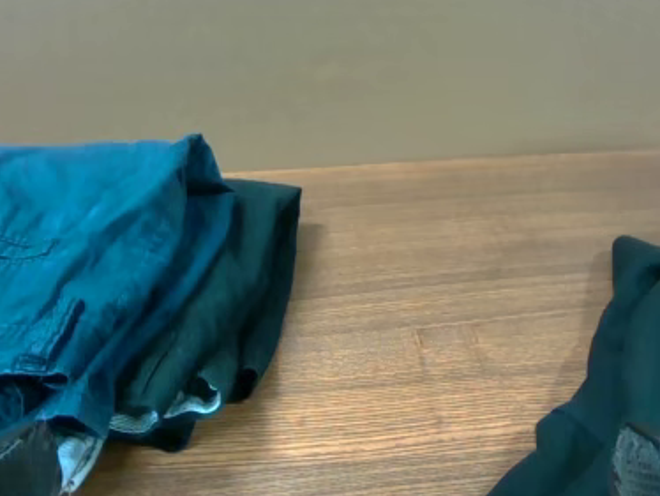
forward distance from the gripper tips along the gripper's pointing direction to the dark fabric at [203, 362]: 6.4 inches
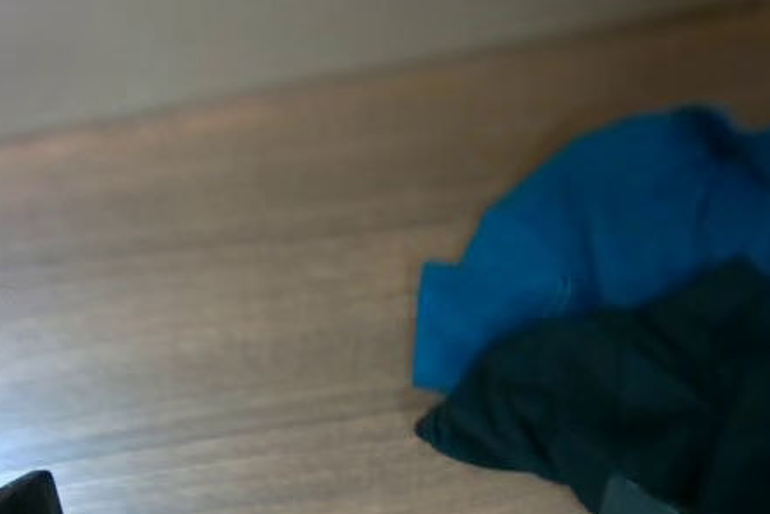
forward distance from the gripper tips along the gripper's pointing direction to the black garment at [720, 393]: 7.6 inches
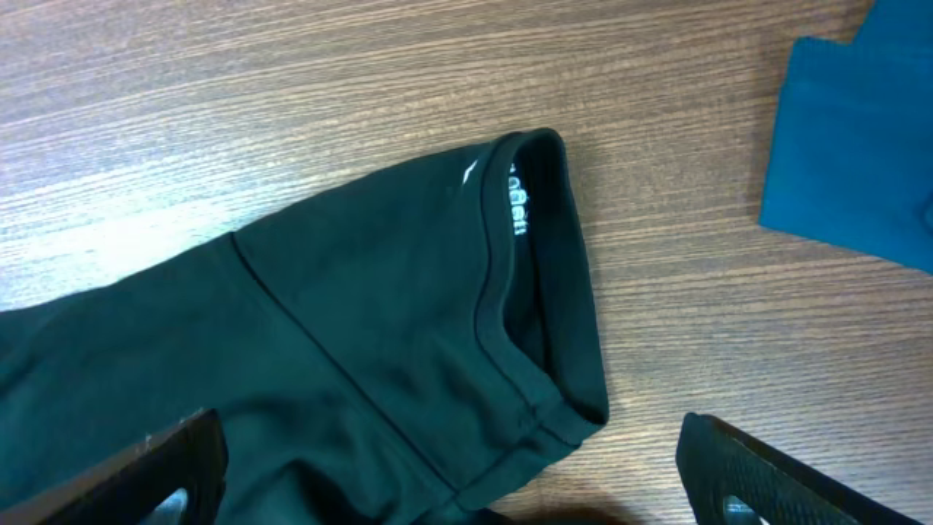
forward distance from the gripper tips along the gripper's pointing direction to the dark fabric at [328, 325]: 4.6 inches
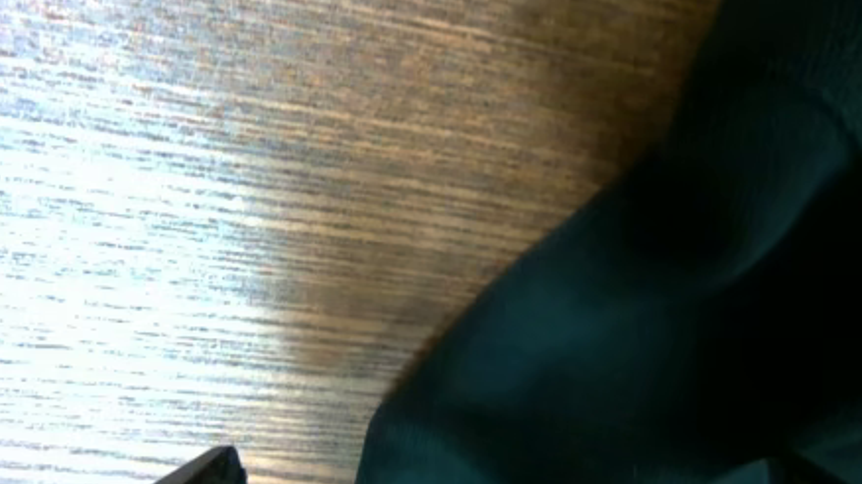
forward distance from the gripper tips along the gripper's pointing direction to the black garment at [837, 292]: 0.6 inches
